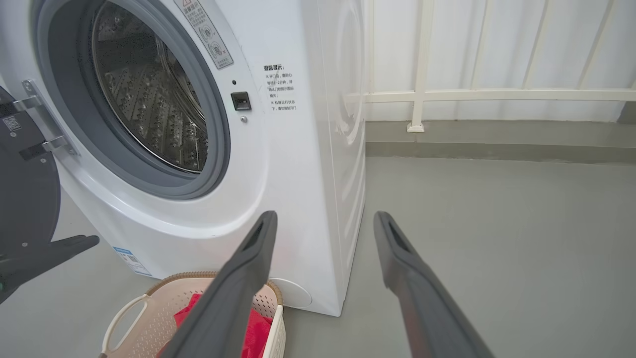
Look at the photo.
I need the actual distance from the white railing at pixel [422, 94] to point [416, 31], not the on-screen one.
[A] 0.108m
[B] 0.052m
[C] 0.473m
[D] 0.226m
D
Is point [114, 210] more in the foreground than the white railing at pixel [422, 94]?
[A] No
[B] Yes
B
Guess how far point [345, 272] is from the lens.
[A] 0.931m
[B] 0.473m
B
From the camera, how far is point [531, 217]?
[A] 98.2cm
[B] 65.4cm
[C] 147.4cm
B
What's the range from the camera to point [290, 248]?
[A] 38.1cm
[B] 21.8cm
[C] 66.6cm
A
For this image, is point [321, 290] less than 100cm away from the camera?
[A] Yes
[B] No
A
